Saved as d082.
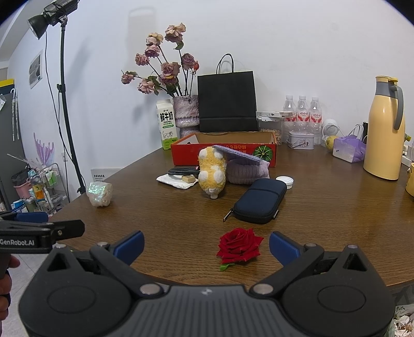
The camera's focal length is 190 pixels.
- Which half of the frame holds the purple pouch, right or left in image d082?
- Right
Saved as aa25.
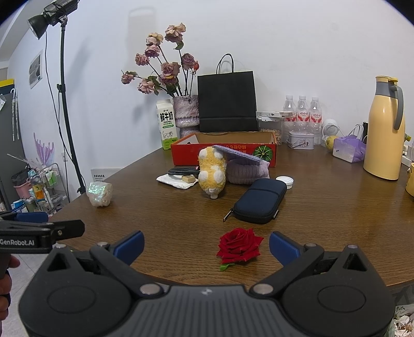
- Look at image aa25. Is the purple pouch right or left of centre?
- Right
